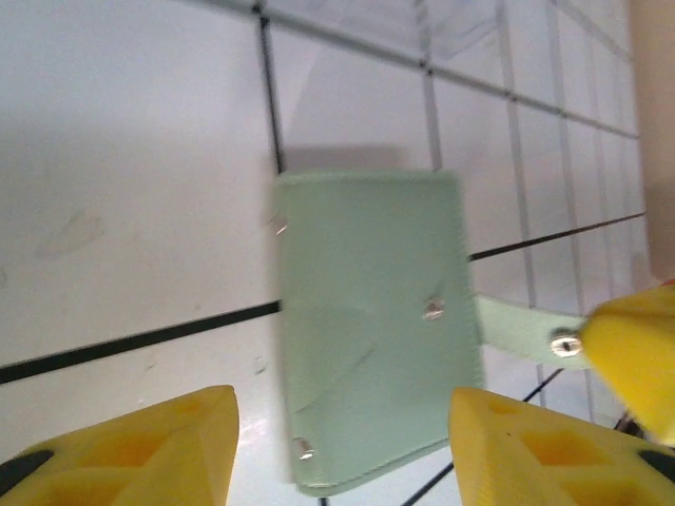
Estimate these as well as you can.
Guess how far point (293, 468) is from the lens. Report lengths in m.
The depth is 0.13 meters.
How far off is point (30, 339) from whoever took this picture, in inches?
Estimated at 4 inches.
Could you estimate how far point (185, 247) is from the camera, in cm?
Its depth is about 12 centimeters.
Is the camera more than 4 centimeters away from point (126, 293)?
yep
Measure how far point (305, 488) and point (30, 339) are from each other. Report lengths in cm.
~9 centimeters
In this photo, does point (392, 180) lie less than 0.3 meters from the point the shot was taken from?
yep
